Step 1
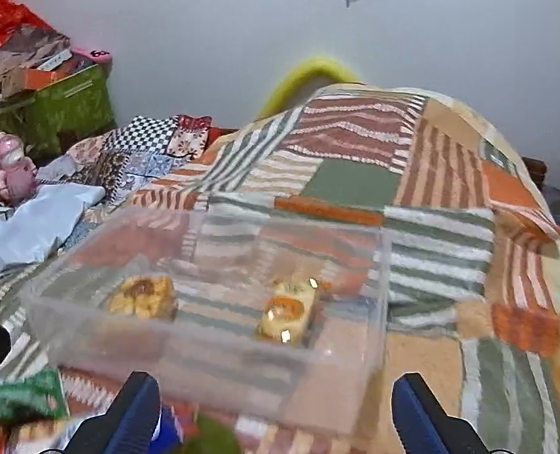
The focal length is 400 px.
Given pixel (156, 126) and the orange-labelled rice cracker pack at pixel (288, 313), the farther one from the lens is pixel (156, 126).
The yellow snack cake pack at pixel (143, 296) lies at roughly 32.1 cm from the camera.
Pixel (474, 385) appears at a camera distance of 25.8 cm.
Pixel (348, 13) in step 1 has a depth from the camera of 135.2 cm.
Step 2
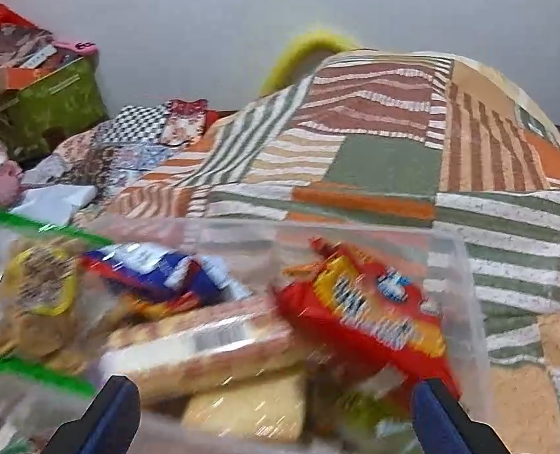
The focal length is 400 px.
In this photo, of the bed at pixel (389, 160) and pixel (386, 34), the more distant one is pixel (386, 34).
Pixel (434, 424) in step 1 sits 8.2 cm from the camera.
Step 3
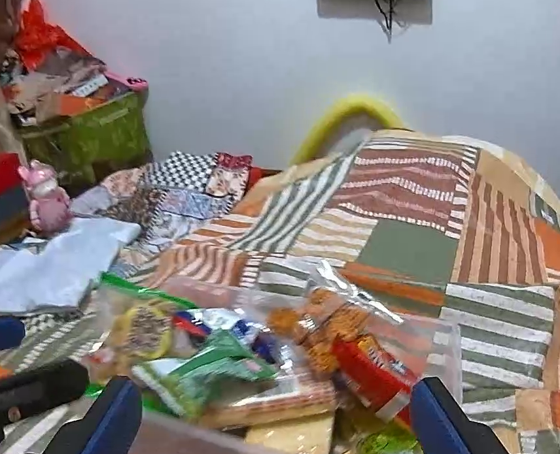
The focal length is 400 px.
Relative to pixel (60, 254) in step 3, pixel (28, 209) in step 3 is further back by 25.6 cm.
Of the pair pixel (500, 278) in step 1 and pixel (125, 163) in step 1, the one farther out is pixel (125, 163) in step 1.
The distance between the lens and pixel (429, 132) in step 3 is 144.5 cm.
